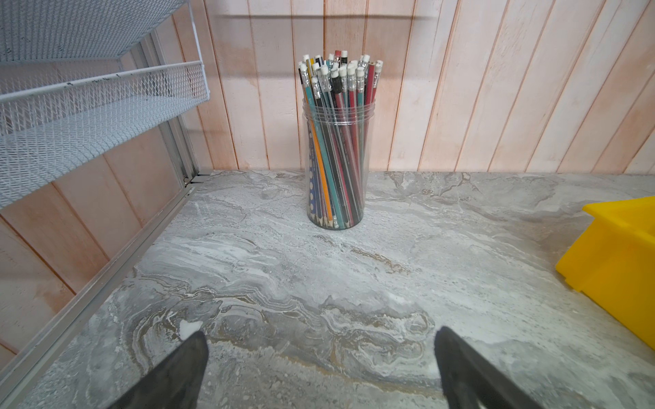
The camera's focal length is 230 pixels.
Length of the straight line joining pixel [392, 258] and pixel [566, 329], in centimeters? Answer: Just about 16.2 centimeters.
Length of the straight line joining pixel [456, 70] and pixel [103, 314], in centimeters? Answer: Just about 58.0 centimeters.
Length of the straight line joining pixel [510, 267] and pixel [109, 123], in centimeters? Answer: Just about 42.2 centimeters.
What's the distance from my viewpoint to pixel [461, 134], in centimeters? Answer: About 45.4 centimeters from the camera.
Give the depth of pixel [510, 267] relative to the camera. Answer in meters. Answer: 0.264 meters.
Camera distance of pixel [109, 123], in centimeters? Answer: Its depth is about 19.2 centimeters.
